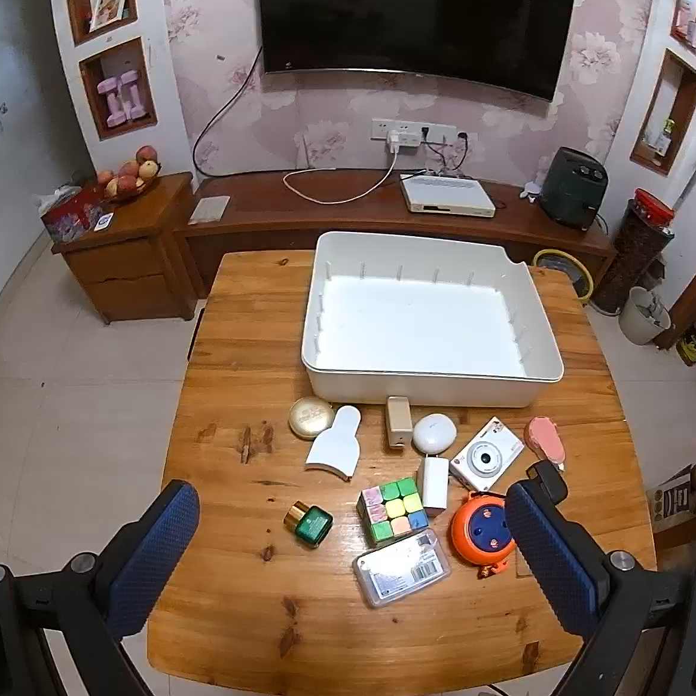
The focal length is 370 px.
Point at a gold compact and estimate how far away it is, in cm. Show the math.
Pixel: (310, 417)
Edge pixels: (291, 430), (327, 403)
Apparent span = √((327 − 291)² + (430 − 403)²) = 45 px
Real span ≈ 5.3 cm
Depth = focal length × real span / apparent span = 370 × 5.3 / 45 = 43.6 cm
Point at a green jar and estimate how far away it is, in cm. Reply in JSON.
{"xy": [310, 521], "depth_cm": 33.8}
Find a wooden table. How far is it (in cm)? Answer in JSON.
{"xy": [252, 577], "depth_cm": 33.8}
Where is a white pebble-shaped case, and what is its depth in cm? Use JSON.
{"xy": [433, 433], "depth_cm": 40.8}
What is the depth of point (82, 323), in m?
1.35
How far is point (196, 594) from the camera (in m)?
0.32
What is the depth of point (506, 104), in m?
1.02
